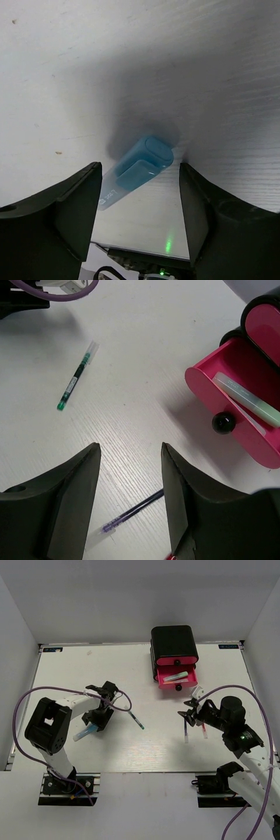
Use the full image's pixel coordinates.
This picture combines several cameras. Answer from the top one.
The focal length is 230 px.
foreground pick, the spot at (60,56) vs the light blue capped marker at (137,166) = spot at (60,56)
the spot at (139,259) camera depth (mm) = 329
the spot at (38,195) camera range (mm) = 92
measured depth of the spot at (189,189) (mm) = 107
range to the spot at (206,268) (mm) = 77
